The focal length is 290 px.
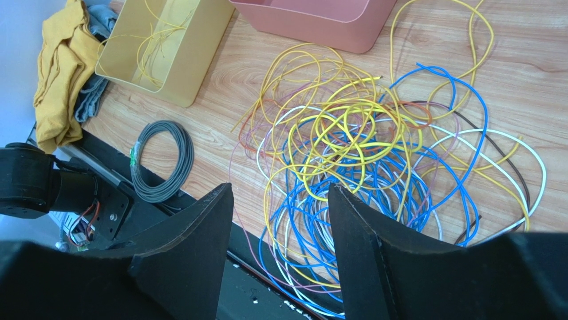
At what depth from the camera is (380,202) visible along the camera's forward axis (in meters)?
0.256

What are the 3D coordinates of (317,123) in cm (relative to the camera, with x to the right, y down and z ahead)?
(4.0, -3.9, 31.1)

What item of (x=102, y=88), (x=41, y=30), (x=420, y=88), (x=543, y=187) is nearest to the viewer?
(x=543, y=187)

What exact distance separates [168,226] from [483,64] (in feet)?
0.990

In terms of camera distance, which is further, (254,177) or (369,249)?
(254,177)

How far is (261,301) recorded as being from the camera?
304mm

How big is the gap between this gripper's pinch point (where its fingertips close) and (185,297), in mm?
79

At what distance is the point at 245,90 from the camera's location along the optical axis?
15.11 inches

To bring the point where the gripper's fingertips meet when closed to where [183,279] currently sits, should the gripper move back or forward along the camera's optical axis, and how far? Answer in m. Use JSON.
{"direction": "back", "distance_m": 0.073}

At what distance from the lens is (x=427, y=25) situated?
29.4 cm

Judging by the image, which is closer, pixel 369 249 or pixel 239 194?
pixel 369 249

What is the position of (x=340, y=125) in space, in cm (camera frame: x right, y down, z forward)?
(6.5, -3.6, 30.7)

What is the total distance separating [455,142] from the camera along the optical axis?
0.257m

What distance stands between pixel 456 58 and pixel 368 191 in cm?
15.4

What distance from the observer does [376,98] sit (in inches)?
11.82

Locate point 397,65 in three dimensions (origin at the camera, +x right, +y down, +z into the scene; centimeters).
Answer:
(12.3, -9.8, 29.9)

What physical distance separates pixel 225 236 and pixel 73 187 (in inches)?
15.78

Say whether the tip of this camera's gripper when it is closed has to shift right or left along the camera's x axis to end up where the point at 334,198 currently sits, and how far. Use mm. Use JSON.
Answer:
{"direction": "right", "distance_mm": 25}

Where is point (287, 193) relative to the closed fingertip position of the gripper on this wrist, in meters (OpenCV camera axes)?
(0.009, 0.020, 0.168)

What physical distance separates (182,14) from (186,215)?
1.592 ft

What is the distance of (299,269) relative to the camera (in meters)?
0.296

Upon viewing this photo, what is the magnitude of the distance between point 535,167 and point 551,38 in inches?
4.49

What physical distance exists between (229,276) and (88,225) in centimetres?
27.6

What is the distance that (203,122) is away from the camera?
0.405 metres

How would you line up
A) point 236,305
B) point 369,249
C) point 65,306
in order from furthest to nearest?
point 236,305 > point 369,249 > point 65,306

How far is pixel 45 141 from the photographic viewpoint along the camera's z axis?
523 millimetres

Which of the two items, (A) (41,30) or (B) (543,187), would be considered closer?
(B) (543,187)
